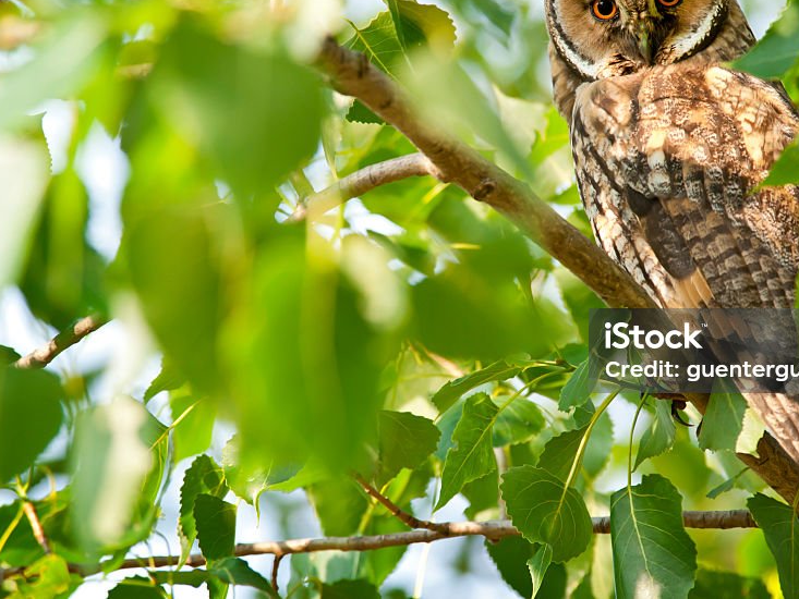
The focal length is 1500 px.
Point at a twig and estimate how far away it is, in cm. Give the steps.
Location: (397, 542)
Edge pixels: (7, 570), (749, 514)
Apparent span = √((749 − 7)² + (570 − 514)²) = 744 px
Actual span ≈ 31.0 cm
Distance from the camera = focal length × actual span / apparent span = 1500 × 31.0 / 744 = 62.5 cm
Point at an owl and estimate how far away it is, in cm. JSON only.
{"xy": [706, 180], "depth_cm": 68.1}
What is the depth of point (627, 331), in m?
0.58
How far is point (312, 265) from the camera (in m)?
0.35
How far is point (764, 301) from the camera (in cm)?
65.8
